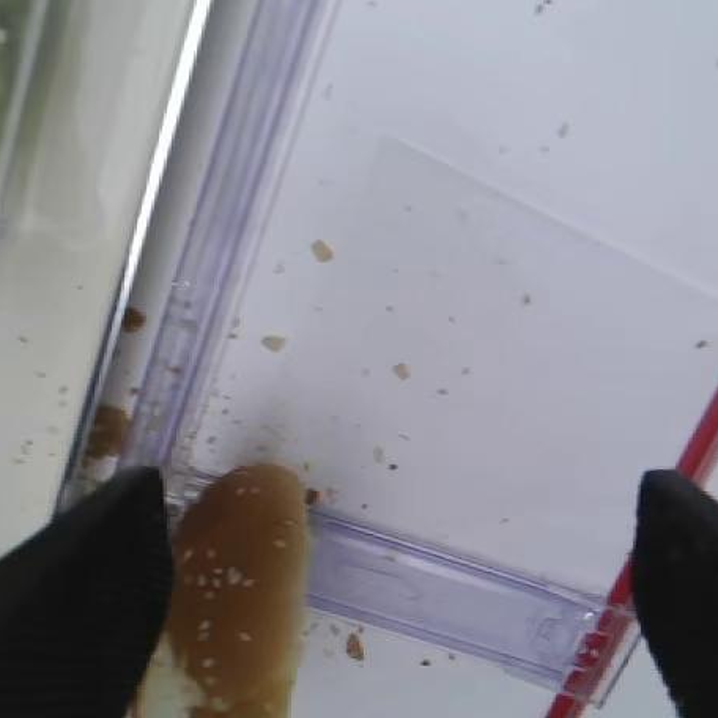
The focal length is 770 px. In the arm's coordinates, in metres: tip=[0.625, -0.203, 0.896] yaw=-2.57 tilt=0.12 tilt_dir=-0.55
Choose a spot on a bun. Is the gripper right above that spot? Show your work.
Bun: at (229, 651)
Spot straight below the gripper: (419, 316)
Gap right in the image ≈ -0.041 m
Gap up in the image ≈ -0.059 m
Image right, in the arm's axes = (cos(yaw), sin(yaw)) = (cos(-2.57), sin(-2.57)) = (-0.841, -0.541)
Image up, in the arm's axes = (-sin(yaw), cos(yaw)) = (0.541, -0.841)
Move = gap right × image right + gap up × image up = -0.041 × (-0.841, -0.541) + (-0.059) × (0.541, -0.841) = (0.003, 0.072) m
Goal = tip + move = (0.625, -0.203) + (0.003, 0.072) = (0.628, -0.131) m
Length of the move = √(0.003² + 0.072²) = 0.072 m
Lined up (within 0.02 m)? 0.072 ≥ 0.02, so no
